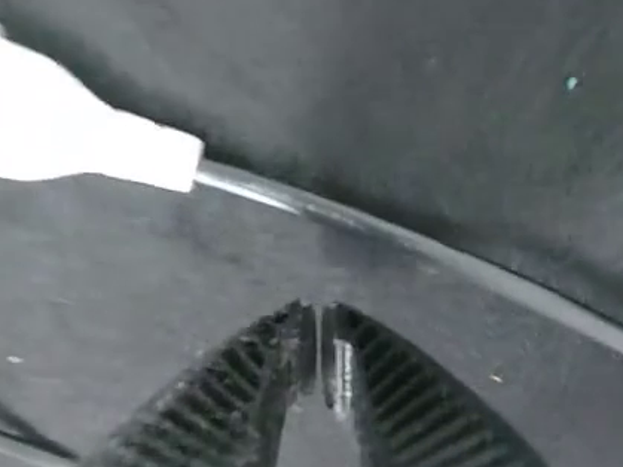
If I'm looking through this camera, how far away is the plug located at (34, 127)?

11.4 cm

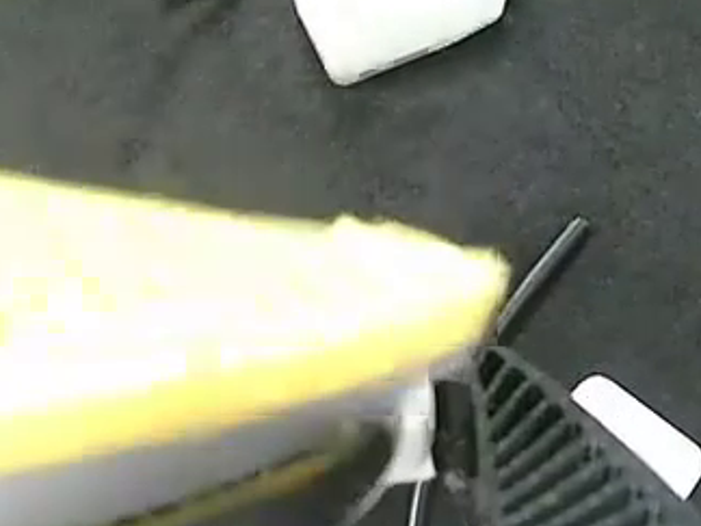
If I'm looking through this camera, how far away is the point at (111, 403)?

6.6 cm

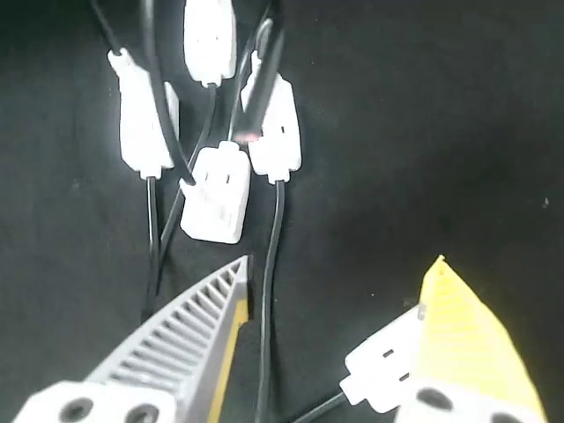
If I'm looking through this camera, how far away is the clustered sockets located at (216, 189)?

21.1 cm

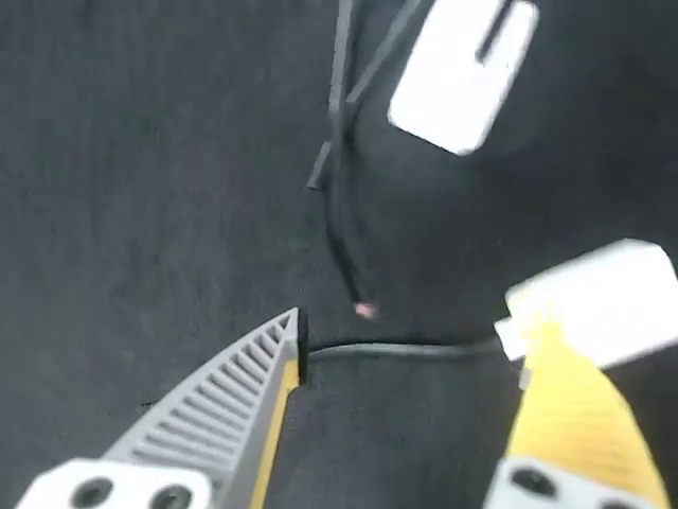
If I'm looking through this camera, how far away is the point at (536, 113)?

16.8 cm

